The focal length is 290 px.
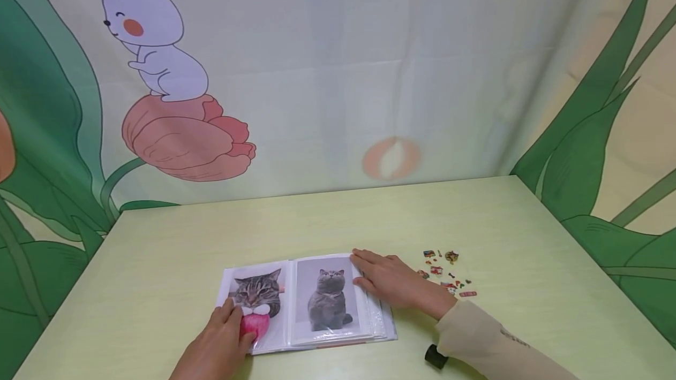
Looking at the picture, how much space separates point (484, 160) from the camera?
27.97 inches

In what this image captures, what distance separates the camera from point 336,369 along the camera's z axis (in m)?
0.425

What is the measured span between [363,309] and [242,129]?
43.2 centimetres

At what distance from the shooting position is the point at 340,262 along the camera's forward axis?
54.5 cm

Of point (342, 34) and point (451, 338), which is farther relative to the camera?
point (342, 34)

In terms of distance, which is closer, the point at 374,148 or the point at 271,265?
the point at 271,265

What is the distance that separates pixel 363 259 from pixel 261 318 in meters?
0.204

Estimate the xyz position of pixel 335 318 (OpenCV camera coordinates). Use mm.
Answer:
(-3, 230, 463)

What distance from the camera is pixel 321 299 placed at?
1.607 ft

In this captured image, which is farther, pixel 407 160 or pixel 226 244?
pixel 407 160

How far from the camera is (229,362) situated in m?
0.369

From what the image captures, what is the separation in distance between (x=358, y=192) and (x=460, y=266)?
31.4cm

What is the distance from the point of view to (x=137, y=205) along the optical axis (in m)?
0.706

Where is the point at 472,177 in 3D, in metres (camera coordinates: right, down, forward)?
(0.350, -0.036, 0.737)

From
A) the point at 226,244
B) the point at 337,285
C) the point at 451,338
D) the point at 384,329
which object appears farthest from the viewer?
the point at 226,244

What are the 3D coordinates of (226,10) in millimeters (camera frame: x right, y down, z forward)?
(-160, -289, 416)

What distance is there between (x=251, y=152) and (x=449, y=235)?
47.2 cm

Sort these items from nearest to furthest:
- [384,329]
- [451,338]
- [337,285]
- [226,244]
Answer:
[451,338]
[384,329]
[337,285]
[226,244]

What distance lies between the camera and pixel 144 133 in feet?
1.800

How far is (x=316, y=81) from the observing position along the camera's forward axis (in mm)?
520

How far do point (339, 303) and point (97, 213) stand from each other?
1.914ft

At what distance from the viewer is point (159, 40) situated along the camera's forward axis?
17.11 inches

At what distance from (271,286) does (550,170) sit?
644 millimetres
